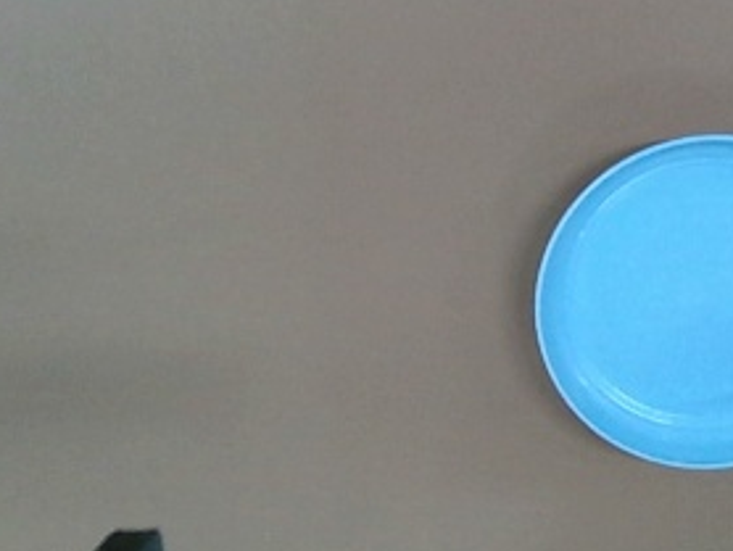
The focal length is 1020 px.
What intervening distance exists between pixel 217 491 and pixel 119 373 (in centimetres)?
9.5

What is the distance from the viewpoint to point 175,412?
0.65m

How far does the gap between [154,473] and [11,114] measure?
0.758 feet

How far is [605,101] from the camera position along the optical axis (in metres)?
0.56

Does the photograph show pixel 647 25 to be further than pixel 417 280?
No

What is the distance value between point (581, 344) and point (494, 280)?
0.206 ft

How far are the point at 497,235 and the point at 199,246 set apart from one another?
174mm

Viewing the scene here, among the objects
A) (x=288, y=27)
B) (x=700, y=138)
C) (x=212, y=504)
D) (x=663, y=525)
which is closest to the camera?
(x=700, y=138)

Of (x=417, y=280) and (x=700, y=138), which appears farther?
(x=417, y=280)

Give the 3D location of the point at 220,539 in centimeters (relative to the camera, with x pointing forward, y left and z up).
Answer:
(67.6, 8.8, -16.3)

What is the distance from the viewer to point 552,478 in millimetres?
628

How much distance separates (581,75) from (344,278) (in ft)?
0.60

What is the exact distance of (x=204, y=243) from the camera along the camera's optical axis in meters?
0.62

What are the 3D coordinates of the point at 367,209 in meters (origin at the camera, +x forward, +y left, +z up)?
(0.597, -0.002, 0.039)

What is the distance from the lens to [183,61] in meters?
0.59

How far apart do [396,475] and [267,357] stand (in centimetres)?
10.7

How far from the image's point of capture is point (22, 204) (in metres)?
0.63

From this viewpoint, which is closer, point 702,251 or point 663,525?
point 702,251

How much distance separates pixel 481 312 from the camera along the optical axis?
0.60m

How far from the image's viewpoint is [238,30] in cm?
57.9

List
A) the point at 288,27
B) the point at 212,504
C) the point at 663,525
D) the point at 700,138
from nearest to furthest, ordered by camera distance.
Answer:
1. the point at 700,138
2. the point at 288,27
3. the point at 663,525
4. the point at 212,504

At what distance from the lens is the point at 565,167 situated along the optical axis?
1.872 feet

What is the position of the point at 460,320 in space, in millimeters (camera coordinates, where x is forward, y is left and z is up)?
(608, -56, -26)
